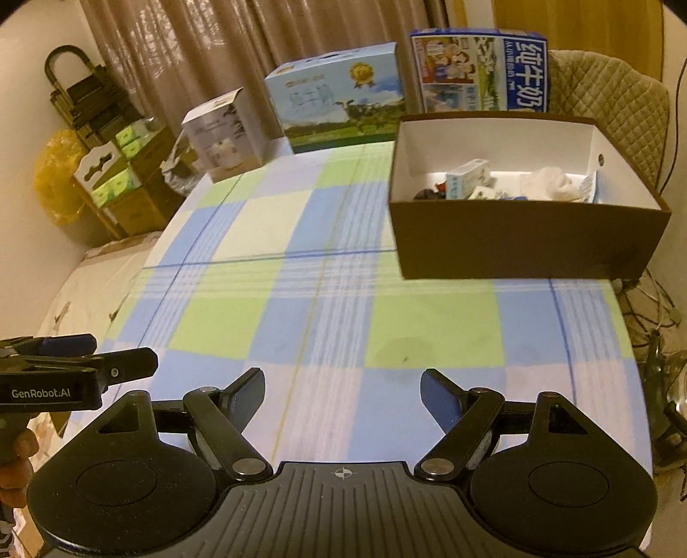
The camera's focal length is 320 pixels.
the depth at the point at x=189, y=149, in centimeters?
Its depth is about 111.5 cm.
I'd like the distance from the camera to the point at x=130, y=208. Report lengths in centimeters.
Its depth is about 114.3 cm.
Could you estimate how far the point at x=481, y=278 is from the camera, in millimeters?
I'd say 365 mm.
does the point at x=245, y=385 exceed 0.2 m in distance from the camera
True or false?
False
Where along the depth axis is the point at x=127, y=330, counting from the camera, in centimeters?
It's about 47.4 cm away.
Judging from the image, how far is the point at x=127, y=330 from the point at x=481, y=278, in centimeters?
It comes to 56.5 cm.
